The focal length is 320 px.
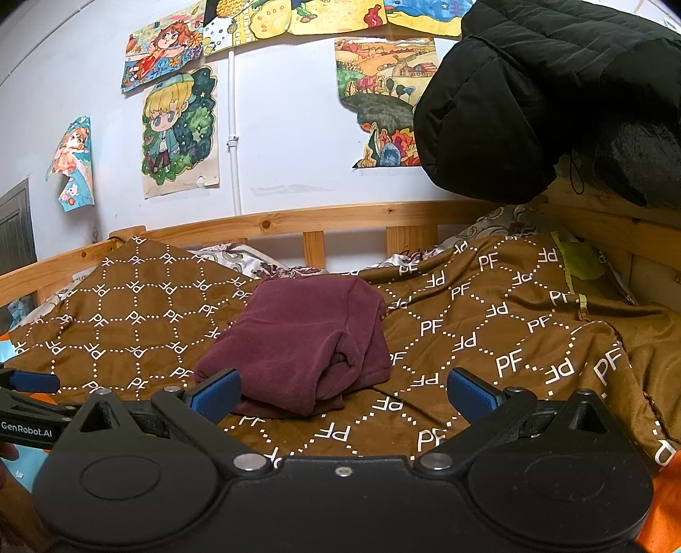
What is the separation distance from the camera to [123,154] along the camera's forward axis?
72.5cm

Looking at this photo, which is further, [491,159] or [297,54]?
[297,54]

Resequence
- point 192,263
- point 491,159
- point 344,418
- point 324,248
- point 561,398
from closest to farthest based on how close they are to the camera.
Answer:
1. point 561,398
2. point 344,418
3. point 491,159
4. point 192,263
5. point 324,248

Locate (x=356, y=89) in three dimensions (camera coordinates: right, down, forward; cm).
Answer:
(3.0, -49.6, 66.0)

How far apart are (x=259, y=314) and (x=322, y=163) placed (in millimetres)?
440

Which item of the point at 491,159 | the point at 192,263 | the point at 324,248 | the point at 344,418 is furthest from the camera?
the point at 324,248

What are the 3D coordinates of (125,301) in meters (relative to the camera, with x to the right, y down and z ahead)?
(-0.395, 0.015, 0.476)

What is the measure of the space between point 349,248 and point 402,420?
19.80 inches

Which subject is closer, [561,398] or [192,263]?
[561,398]

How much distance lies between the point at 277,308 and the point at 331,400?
0.189 meters

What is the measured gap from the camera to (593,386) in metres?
0.203

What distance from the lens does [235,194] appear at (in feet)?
2.484

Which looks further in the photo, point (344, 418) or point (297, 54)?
point (297, 54)

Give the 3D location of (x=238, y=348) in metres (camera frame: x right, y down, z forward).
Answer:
(-0.121, 0.063, 0.347)

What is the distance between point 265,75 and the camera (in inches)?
25.98

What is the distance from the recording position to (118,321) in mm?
445

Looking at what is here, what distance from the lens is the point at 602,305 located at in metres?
0.295

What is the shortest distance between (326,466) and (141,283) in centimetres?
60.6

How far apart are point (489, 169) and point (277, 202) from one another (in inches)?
20.39

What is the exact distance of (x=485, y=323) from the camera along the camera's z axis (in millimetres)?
391

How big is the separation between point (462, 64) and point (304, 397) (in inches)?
19.92

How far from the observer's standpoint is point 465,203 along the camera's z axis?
66.7 cm

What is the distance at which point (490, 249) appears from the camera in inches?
18.17
